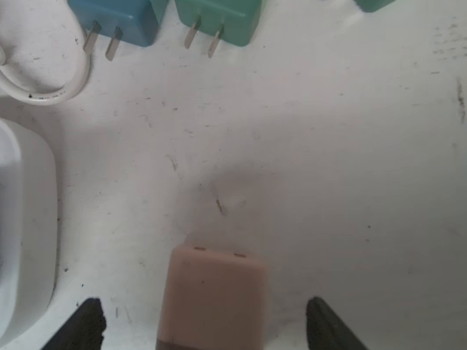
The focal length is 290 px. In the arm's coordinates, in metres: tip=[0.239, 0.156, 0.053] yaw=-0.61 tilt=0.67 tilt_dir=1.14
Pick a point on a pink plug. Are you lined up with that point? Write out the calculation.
Pink plug: at (212, 318)
Going straight down, the gripper lands at: (205, 299)
Error right in the picture: about 0.003 m
Error up in the picture: about -0.005 m
Picture right, in the arm's axes = (cos(yaw), sin(yaw)) = (cos(-0.61), sin(-0.61)) = (0.820, -0.573)
Picture up, in the arm's axes = (-sin(yaw), cos(yaw)) = (0.573, 0.820)
Move = error right * picture right + error up * picture up = 0.003 * (0.820, -0.573) + (-0.005) * (0.573, 0.820) = (0.000, -0.006) m
Goal = tip + move = (0.239, 0.156) + (0.000, -0.006) = (0.239, 0.150) m
Length of the move = sqrt(0.000^2 + (-0.006)^2) = 0.006 m
Lined up (within 0.02 m)? 0.006 < 0.02, so yes
